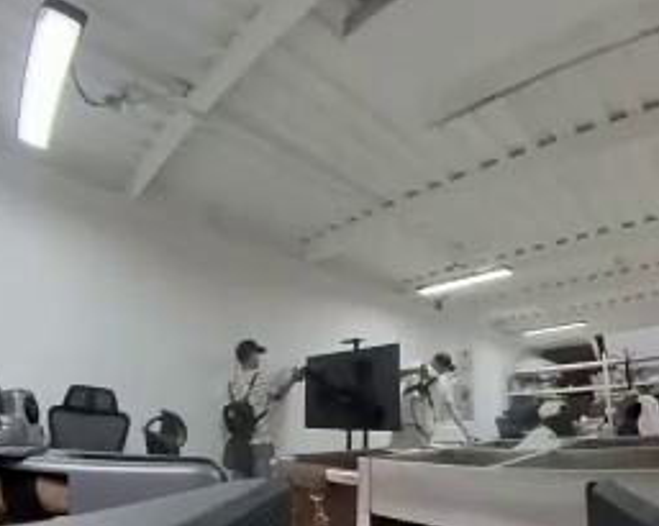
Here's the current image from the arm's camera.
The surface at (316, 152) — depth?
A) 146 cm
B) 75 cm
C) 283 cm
C)

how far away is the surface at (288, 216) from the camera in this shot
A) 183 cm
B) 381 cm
B)

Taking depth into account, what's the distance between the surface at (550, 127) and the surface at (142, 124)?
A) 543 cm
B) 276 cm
B)

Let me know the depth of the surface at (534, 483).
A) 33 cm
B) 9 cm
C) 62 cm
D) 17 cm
A)

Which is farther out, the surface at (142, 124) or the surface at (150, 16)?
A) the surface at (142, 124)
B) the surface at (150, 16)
A)

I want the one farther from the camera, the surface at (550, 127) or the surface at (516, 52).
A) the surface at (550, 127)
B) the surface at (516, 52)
A)

